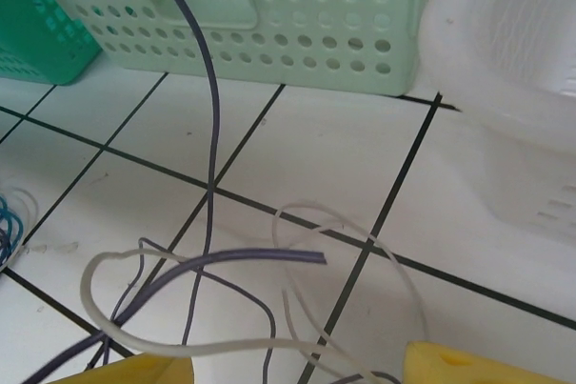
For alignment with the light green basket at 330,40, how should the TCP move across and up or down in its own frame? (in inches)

Right by 0.8 in, up by 2.8 in

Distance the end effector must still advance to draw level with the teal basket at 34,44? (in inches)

9.1 in

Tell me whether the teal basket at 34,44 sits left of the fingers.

Yes

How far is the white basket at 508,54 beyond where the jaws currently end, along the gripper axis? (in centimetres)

9.8 cm

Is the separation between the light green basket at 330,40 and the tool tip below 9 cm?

No

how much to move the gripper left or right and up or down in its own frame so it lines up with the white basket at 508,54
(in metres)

Right by 0.087 m, up by 0.067 m

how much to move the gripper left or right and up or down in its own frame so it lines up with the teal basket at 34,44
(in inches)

Left by 7.4 in, up by 2.7 in

